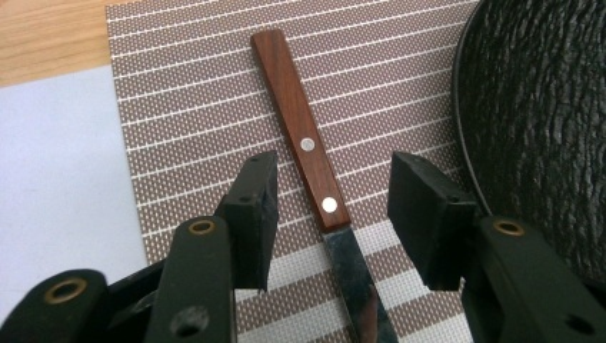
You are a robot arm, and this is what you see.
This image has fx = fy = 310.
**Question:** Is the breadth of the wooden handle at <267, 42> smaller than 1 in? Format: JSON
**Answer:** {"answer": true}

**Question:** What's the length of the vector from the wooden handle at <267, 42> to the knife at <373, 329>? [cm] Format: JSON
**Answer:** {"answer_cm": 13.1}

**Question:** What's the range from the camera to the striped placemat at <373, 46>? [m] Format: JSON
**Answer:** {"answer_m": 0.161}

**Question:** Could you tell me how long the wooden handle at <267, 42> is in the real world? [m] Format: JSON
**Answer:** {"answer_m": 0.097}

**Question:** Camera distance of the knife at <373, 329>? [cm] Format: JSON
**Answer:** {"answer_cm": 11.8}

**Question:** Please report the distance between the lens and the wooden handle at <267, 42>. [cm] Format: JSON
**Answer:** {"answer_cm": 14.5}

